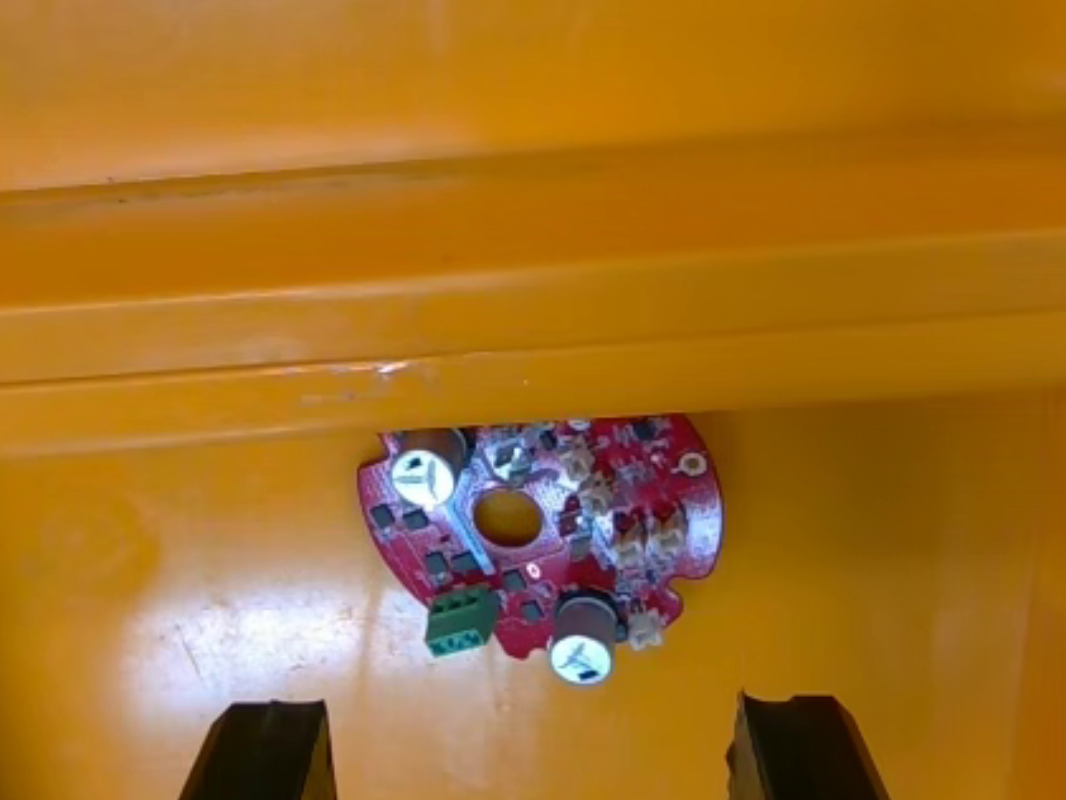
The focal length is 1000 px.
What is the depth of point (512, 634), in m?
0.27
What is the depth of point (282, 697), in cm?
28.1
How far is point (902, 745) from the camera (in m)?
0.29
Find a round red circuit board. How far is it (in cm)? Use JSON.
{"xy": [621, 515], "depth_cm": 24.1}
